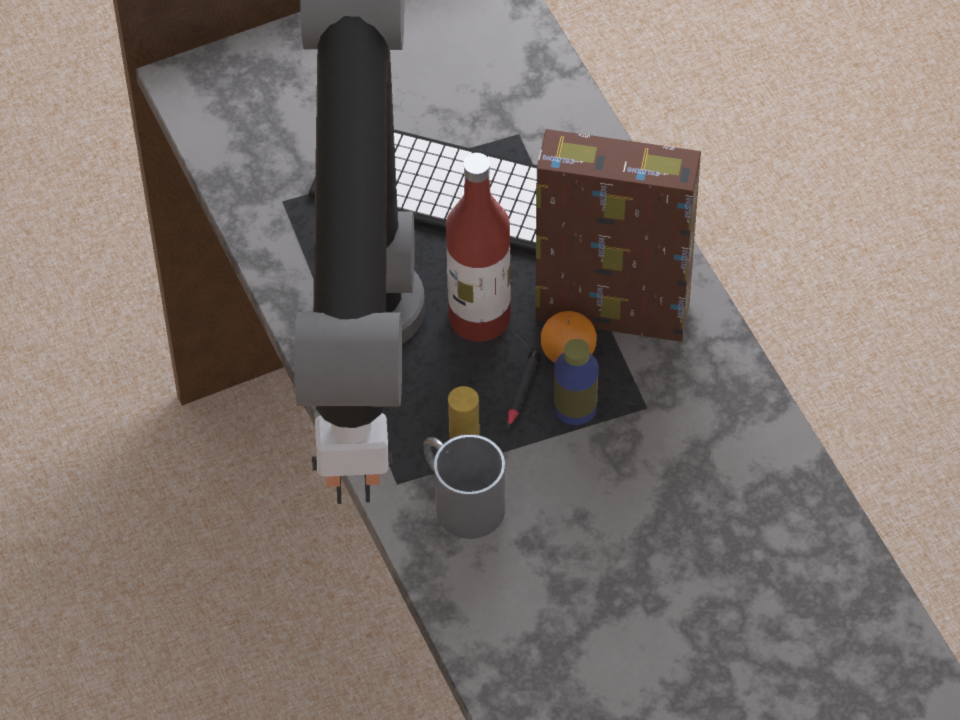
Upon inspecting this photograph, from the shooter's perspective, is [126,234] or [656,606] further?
[126,234]

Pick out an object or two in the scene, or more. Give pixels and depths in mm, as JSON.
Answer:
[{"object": "cylinder", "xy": [463, 412], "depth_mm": 3627}]

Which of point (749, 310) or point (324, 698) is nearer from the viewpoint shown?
point (324, 698)

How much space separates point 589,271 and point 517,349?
0.148 m

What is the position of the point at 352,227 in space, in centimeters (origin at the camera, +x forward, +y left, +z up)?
(326.1, 13.4, 14.0)

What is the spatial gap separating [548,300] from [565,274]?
0.062 metres

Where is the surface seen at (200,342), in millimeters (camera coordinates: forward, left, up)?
(4570, 413, 26)

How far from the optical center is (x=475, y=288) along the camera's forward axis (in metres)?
3.693

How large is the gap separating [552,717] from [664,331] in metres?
0.540

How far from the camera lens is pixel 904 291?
4.782 metres

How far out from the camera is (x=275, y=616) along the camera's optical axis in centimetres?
446.2

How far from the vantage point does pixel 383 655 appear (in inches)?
174.13

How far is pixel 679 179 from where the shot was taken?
3.543 meters

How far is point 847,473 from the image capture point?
180.76 inches

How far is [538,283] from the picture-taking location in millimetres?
3736

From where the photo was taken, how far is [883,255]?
4.822 m

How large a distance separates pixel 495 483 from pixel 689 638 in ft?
0.933

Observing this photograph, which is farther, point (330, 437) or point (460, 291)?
point (460, 291)
